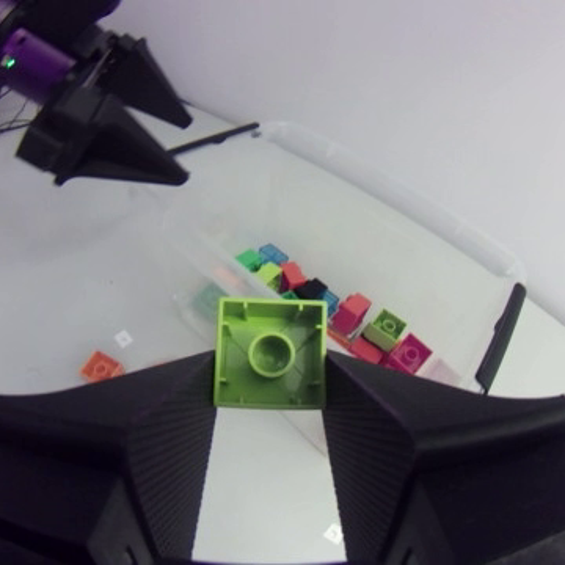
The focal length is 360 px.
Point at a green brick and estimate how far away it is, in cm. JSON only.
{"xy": [269, 331], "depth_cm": 10.5}
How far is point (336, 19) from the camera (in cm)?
47.3
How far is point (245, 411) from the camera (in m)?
0.312
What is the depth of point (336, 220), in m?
0.353
